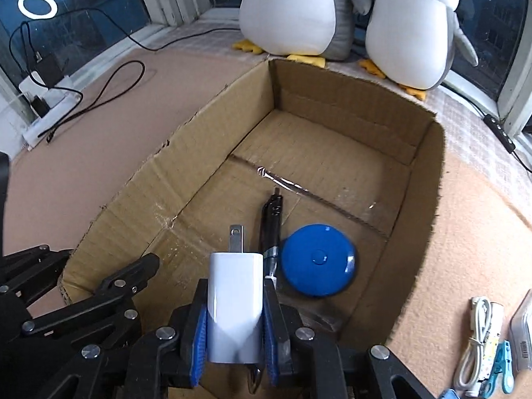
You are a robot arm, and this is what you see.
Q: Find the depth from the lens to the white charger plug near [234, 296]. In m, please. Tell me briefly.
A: About 0.100 m.
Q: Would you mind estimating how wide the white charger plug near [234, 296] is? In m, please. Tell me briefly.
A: Something like 0.023 m.
